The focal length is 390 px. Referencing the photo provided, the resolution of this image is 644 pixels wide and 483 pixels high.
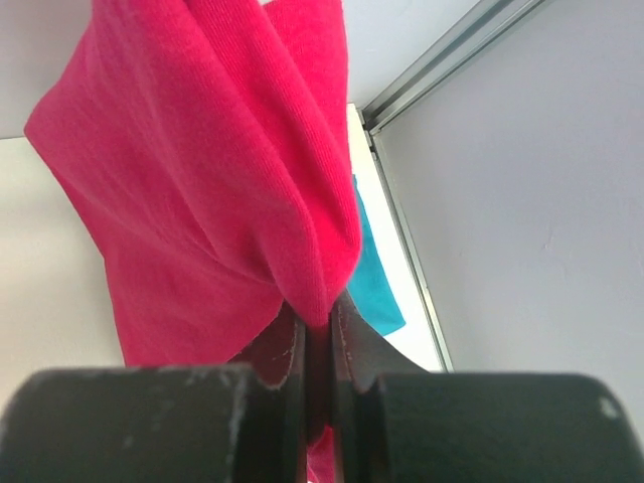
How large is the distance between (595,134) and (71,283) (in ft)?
1.55

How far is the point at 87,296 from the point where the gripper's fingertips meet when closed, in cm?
29.8

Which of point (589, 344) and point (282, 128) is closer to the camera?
point (282, 128)

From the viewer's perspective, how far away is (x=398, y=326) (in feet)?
1.38

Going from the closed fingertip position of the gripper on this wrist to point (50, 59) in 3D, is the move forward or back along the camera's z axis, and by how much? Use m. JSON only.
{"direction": "forward", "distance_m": 0.125}

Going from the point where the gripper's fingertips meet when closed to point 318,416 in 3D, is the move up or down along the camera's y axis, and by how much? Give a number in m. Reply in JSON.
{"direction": "down", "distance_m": 0.027}

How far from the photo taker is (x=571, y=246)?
1.140 ft

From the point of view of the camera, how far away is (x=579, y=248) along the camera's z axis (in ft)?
1.12

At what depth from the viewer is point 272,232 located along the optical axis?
11.7 cm

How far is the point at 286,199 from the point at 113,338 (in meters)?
0.32

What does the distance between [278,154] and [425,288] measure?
0.43 metres

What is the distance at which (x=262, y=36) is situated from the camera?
0.10 m

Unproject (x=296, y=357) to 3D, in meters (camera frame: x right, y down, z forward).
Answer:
(-0.006, 0.023, 0.080)

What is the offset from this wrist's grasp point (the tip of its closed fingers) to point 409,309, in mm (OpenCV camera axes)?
(109, 59, 339)

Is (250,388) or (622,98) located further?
(622,98)

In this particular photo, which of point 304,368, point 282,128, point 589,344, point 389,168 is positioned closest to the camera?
point 304,368

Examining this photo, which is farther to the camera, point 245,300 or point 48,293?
point 48,293

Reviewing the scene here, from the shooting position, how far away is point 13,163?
34.6 centimetres

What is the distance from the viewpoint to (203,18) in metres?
0.11

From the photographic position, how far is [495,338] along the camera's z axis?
43.9cm

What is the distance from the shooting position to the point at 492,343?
1.452ft

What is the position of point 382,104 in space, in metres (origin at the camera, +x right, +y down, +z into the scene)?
(0.075, -0.185, 0.491)

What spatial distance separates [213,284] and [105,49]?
0.296 ft

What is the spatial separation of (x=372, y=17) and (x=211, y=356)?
307mm

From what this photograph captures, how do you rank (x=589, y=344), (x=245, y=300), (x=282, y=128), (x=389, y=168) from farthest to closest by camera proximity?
(x=389, y=168)
(x=589, y=344)
(x=245, y=300)
(x=282, y=128)

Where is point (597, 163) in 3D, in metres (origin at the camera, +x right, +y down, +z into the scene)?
(0.226, -0.071, 0.315)

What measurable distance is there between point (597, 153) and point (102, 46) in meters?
0.35
